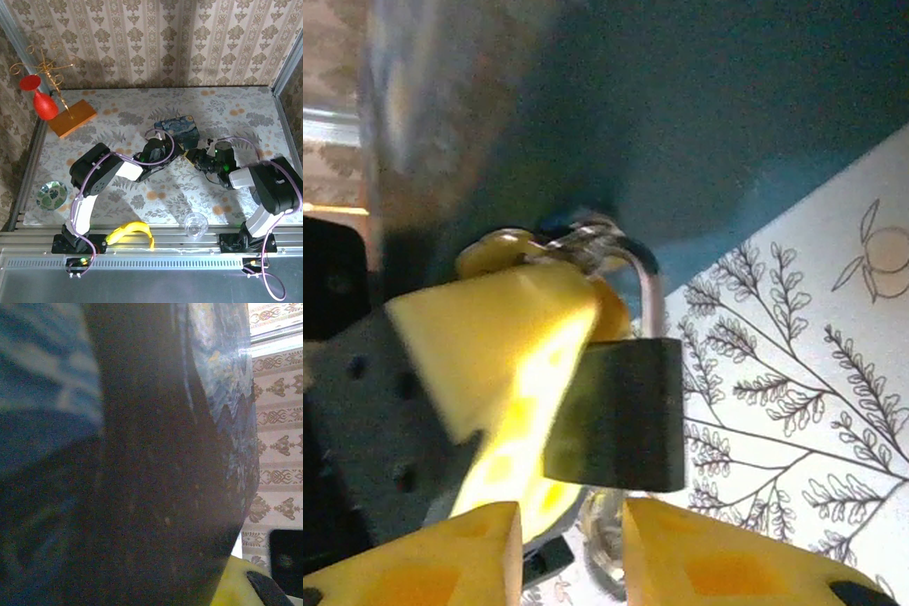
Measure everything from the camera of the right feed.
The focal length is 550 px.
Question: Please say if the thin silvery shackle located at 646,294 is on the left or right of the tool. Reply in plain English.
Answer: The thin silvery shackle located at 646,294? right.

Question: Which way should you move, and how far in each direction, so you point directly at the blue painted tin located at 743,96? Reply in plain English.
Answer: 2.6 cm to the right and 6.7 cm up.

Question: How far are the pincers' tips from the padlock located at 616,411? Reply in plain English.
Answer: Around 2.3 cm, I'd say.

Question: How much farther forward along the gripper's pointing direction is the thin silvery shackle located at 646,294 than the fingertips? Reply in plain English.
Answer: Roughly 2.7 cm ahead of the tips.

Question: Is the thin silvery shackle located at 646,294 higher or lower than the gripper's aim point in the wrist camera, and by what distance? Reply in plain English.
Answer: Go 3.2 cm up.

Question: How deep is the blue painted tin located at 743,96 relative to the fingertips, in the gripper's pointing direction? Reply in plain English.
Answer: 2.0 cm along the approach axis.

